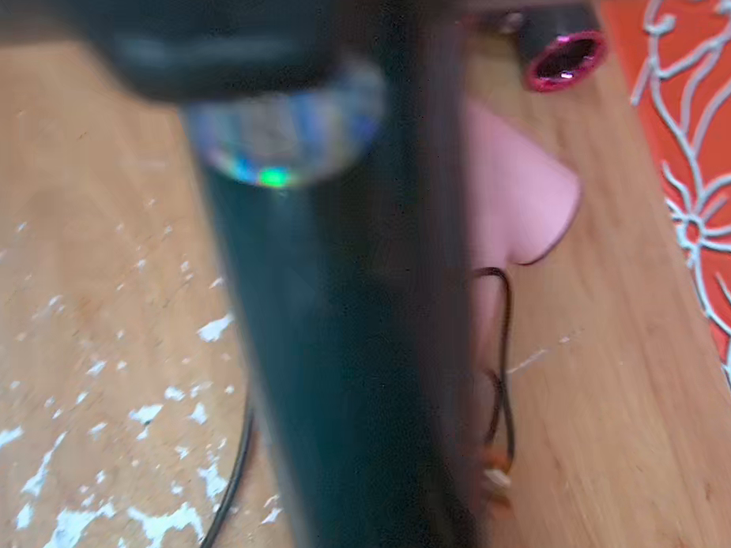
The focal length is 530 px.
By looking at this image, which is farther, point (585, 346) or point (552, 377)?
point (585, 346)

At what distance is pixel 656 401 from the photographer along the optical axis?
17.32 inches

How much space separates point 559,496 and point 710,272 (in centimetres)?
33.3

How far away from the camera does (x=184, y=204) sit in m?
0.325

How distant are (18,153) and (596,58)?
43.6cm

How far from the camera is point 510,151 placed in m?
0.354

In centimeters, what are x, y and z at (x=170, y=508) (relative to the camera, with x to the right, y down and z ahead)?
(-9.4, 10.8, 27.1)

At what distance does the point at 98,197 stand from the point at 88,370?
85 millimetres

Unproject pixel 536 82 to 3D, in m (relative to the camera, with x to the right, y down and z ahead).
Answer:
(0.160, -0.164, 0.486)

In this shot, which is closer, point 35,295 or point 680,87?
point 35,295

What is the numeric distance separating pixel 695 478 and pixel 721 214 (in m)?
0.264

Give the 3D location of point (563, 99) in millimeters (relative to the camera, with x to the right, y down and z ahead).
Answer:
(196, -159, 512)

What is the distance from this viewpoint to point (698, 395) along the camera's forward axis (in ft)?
1.535

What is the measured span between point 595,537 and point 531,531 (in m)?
0.064

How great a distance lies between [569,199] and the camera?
1.170ft

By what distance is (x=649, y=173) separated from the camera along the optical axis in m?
0.541

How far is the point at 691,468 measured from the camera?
1.422 ft

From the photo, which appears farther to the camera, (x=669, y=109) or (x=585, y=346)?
(x=669, y=109)

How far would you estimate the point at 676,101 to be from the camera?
1.823 ft

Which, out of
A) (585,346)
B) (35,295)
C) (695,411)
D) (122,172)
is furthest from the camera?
(695,411)

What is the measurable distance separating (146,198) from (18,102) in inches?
2.74

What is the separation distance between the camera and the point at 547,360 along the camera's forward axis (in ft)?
1.317

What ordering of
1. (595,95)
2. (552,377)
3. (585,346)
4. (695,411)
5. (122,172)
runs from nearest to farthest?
(122,172) < (552,377) < (585,346) < (695,411) < (595,95)
